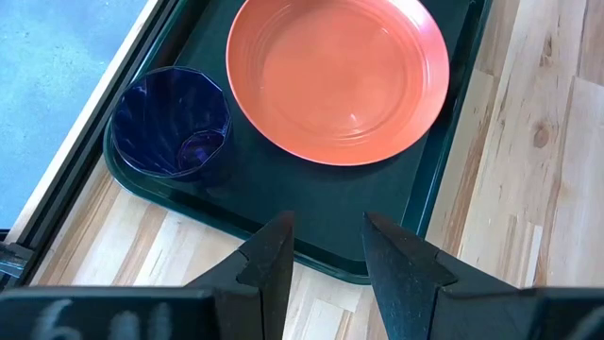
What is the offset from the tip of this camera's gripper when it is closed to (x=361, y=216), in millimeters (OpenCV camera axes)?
(53, 29, 226)

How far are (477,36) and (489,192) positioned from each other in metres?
0.194

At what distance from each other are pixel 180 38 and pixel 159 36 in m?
0.024

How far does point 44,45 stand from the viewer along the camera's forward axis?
1.237 metres

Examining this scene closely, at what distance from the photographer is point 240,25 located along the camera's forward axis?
34.0 centimetres

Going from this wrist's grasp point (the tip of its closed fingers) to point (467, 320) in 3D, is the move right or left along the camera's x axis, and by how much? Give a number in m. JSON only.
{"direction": "right", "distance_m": 0.017}

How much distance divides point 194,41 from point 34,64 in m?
1.306

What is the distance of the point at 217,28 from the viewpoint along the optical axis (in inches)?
14.79

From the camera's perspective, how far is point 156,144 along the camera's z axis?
0.281 meters

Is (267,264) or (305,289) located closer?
(267,264)

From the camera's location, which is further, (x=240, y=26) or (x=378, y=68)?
(x=378, y=68)

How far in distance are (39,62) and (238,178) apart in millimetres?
1406

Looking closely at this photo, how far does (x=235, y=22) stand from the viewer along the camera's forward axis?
336 mm

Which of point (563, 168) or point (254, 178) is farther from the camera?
point (563, 168)

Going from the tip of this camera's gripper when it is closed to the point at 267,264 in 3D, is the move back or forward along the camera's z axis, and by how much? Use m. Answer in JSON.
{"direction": "back", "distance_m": 0.043}

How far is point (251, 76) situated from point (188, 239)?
19.2 centimetres

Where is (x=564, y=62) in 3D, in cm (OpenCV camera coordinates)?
(34.6, -14.6, 40.1)

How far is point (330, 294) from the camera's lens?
318 millimetres

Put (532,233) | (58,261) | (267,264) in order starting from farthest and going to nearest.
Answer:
(532,233)
(58,261)
(267,264)

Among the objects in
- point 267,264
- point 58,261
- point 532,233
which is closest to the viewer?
point 267,264

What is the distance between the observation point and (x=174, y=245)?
0.319 m

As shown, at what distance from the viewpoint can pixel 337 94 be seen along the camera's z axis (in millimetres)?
363

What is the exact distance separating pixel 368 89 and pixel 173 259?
29.1 cm

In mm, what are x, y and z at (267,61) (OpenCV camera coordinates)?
(-43, -131, 361)

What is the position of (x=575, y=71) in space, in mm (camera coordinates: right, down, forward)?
(358, -134, 399)

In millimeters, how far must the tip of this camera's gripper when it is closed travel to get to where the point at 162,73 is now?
201

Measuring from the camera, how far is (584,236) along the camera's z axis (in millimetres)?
349
